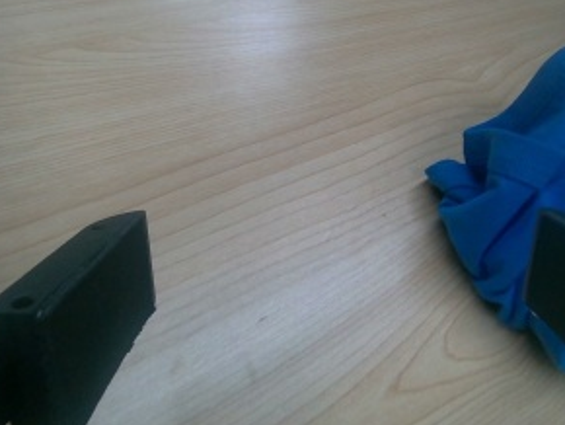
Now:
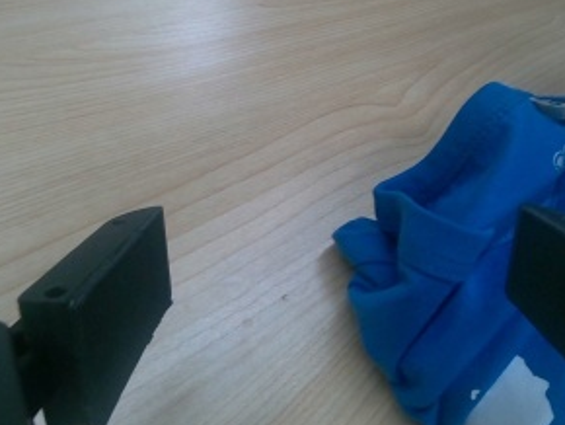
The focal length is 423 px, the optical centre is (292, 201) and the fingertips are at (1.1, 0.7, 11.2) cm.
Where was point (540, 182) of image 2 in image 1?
out of view
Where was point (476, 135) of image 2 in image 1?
[555, 84]
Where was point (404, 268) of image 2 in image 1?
[493, 176]
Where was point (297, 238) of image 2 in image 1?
[395, 173]
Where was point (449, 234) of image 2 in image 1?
[532, 149]
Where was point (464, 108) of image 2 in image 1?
[545, 63]
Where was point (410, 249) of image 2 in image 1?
[498, 161]
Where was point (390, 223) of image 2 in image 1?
[477, 157]
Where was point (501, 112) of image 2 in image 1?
out of view
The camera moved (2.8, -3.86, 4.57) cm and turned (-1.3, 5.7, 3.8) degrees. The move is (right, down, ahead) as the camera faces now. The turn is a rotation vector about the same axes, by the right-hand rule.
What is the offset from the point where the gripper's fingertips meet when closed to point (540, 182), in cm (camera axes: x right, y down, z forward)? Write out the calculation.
In image 1: out of view, so can't triangulate
Depth ≈ 13.5 cm
Right of the camera = (x − centre x) × depth / focal length = (540 − 292) × 13.5 / 423 = 7.9 cm
Down from the camera = (y − centre y) × depth / focal length = (182 − 201) × 13.5 / 423 = -0.6 cm
From the fingertips = (right, down, depth) − fingertips = (7.9, -0.6, 13.5) − (1.1, 0.7, 11.2) = (6.8, -1.3, 2.3) cm
If I closed now, would that point be between the fingertips? no
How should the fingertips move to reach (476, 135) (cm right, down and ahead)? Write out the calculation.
In image 1: (555, 84)
Lens distortion: small
With the camera's turn undone = (555, 84) rotated by (1.3, -5.7, -3.8) degrees = (493, 65)
Disparity in y = 65 − 135 = -70 px
Pixels from centre = 65 − 201 = -136 px
Depth = (focal length × move down − pixels from centre × move ahead) / disparity = (423 × (-3.86) − (-136) × 4.57) / (-70) = (-1632.78 − (-621.52)) / (-70) = -1011.26 / (-70) = 14.4 cm
Right of the camera = (x − centre x) × depth / focal length = (476 − 292) × 14.4 / 423 = 6.3 cm
Down from the camera = (y − centre y) × depth / focal length = (135 − 201) × 14.4 / 423 = -2.2 cm
From the fingertips = (right, down, depth) − fingertips = (6.3, -2.2, 14.4) − (1.1, 0.7, 11.2) = (5.2, -2.9, 3.2) cm
If I closed now, would that point be between the fingertips? no
